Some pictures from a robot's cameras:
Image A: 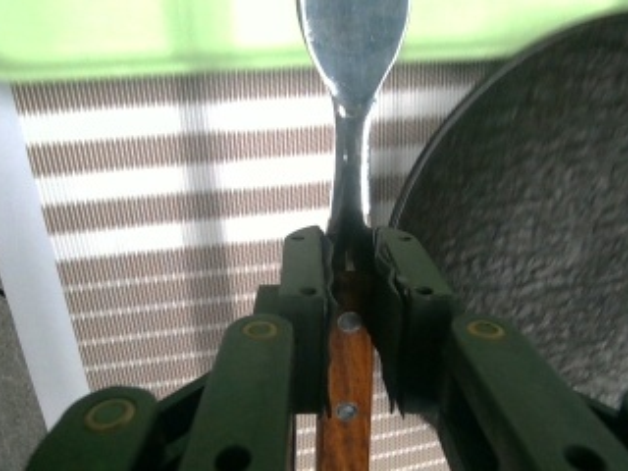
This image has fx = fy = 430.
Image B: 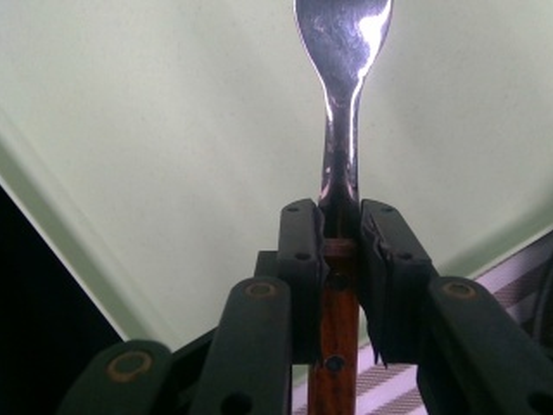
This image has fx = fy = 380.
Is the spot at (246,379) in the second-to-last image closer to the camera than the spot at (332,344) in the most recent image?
yes
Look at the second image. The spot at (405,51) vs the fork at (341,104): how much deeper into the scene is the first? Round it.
about 8 cm
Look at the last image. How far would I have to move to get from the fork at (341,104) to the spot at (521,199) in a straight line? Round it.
about 14 cm
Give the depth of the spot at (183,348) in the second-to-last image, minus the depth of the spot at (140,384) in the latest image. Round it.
14 cm
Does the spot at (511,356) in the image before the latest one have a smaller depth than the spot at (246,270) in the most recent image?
yes
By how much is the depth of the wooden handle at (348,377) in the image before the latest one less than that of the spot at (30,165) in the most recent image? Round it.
10 cm
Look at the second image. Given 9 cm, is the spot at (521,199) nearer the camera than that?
no
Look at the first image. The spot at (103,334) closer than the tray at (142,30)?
no
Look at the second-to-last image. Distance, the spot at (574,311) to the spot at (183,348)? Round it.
about 19 cm
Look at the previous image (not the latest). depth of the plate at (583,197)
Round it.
about 19 cm
